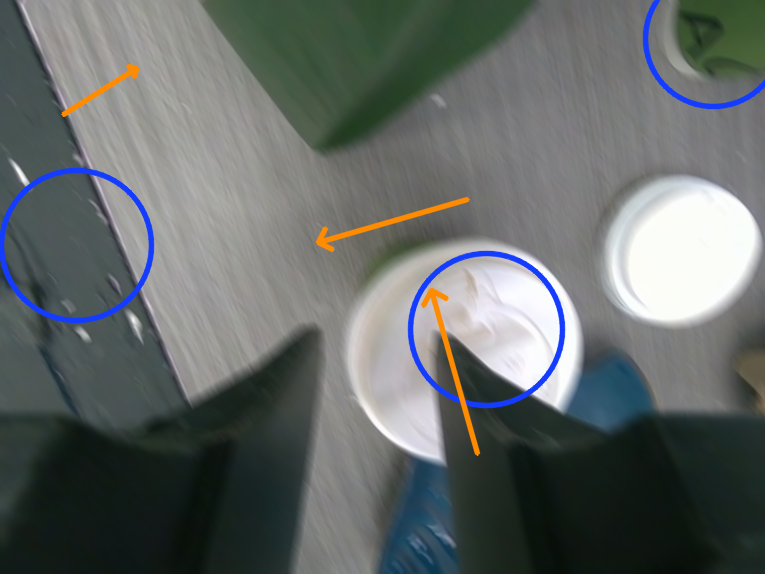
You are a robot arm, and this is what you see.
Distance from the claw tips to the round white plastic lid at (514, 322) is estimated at 5.3 centimeters.
